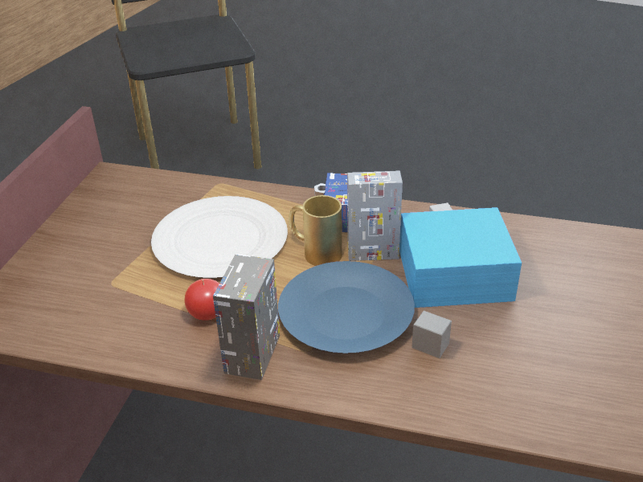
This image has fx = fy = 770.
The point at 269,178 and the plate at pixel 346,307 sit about 1.61 m from each other.
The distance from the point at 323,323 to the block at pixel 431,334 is 0.19 m.
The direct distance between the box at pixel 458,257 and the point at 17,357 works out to 0.74 m.
